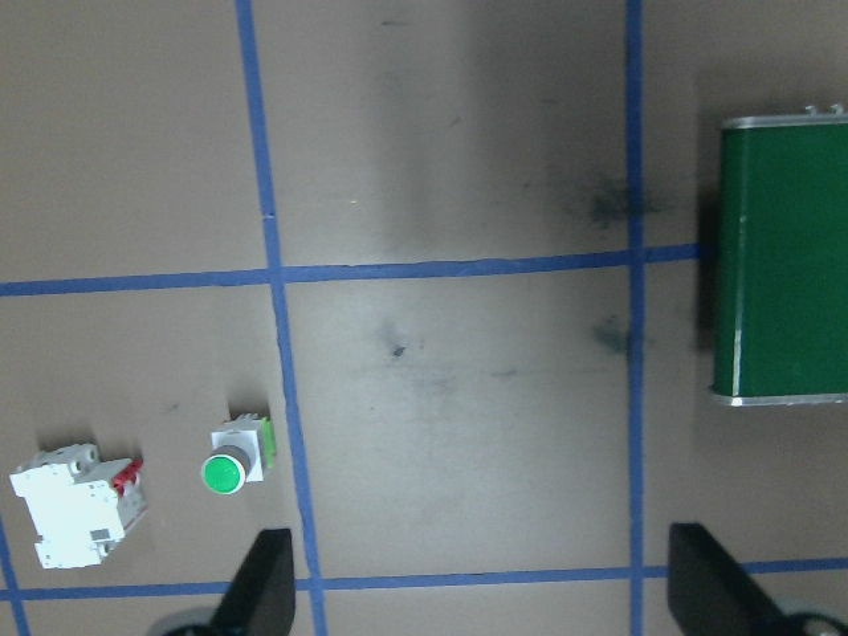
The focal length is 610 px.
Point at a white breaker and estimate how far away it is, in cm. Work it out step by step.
Pixel: (86, 502)
Opposite edges: (70, 445), (97, 563)
Apparent size = sqrt((97 - 70)^2 + (563 - 445)^2) = 121 px
Actual size ≈ 8.4 cm
Depth = focal length * actual size / apparent size = 610 * 8.4 / 121 = 42.3 cm
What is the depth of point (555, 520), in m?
0.447
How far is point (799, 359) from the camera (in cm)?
34.6
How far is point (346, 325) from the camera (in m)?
0.420
